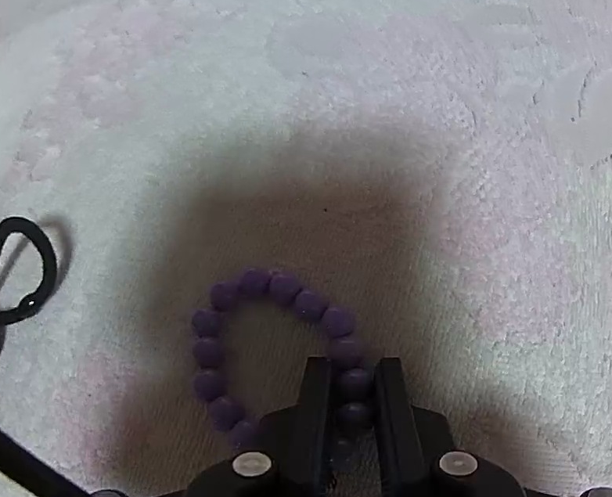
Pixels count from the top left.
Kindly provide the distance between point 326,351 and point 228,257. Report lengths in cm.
4.6 cm
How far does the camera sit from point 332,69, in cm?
18.2 cm
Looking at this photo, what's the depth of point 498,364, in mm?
121 mm
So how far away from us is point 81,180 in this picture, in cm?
18.4 cm
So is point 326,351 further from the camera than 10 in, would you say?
no
